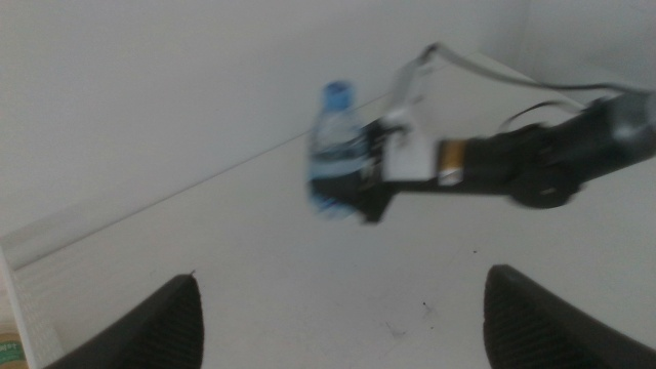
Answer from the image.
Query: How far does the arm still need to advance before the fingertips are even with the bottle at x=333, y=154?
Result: 0.352 metres.
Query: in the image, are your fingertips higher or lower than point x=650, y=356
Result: Higher.
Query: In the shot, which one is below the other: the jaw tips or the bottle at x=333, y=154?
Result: The jaw tips.
